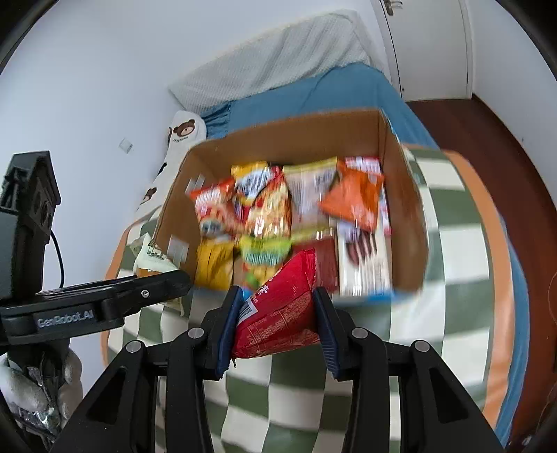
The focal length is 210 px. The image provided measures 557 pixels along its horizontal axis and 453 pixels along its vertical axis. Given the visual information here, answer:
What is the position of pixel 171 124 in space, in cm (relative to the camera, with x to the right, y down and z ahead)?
(-76.7, -80.4, 127.2)

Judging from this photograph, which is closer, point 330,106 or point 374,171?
point 374,171

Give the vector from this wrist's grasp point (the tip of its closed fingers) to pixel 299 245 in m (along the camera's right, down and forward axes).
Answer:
(0.028, -0.023, 0.167)

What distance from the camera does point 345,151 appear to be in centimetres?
31.8

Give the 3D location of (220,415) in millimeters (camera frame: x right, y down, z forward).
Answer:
(-98, 306, 264)

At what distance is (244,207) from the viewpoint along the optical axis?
32.0cm

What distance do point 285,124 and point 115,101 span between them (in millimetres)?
1341

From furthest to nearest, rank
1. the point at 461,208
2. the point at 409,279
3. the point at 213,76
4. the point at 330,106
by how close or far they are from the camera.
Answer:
the point at 213,76, the point at 330,106, the point at 461,208, the point at 409,279

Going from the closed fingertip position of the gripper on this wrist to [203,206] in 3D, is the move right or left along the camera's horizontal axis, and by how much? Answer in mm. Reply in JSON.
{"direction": "left", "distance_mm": 106}

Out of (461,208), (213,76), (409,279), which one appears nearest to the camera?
(409,279)

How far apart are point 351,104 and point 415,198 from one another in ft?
3.142

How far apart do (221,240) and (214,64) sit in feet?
4.959

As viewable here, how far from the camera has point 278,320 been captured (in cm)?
10.2

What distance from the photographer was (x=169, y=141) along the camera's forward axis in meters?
1.271

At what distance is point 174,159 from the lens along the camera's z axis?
118.0cm

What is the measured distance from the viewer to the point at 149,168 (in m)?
1.154

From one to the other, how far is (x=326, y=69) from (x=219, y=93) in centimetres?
80.3

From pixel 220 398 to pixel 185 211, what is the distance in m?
0.326

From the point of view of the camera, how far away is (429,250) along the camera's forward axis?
0.499ft

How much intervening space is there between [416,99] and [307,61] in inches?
38.91

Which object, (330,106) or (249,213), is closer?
(249,213)

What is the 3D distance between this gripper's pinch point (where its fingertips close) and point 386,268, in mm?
161

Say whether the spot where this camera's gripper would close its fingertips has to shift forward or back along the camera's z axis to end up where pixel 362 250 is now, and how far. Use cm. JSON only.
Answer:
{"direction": "forward", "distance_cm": 11.6}

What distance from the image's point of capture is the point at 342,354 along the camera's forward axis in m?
0.071

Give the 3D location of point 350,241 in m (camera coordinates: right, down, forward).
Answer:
(0.089, 0.006, 0.255)

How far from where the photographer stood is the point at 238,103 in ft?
4.330

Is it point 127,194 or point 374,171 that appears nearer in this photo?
point 374,171
